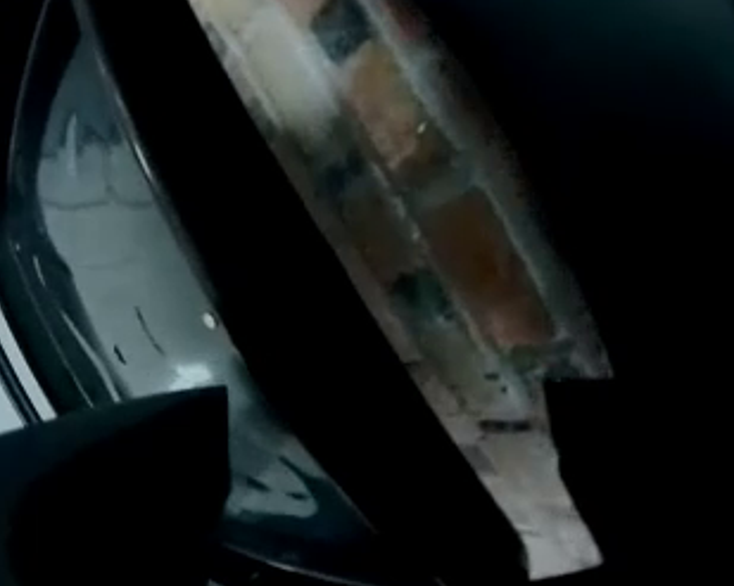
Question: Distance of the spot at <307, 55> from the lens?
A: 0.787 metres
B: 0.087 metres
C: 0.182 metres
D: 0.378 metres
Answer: C: 0.182 metres

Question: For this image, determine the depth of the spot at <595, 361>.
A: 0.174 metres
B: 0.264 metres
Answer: A: 0.174 metres

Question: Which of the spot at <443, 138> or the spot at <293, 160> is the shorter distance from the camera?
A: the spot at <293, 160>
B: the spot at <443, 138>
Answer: B: the spot at <443, 138>

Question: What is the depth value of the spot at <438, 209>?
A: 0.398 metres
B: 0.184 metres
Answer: B: 0.184 metres

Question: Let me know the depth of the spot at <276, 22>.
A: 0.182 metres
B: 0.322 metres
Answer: A: 0.182 metres

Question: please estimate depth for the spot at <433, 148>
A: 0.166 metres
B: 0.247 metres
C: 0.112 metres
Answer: A: 0.166 metres

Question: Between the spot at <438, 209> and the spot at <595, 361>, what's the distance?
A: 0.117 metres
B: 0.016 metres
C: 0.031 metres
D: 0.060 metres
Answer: A: 0.117 metres

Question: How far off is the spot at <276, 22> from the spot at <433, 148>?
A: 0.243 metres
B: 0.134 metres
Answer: B: 0.134 metres

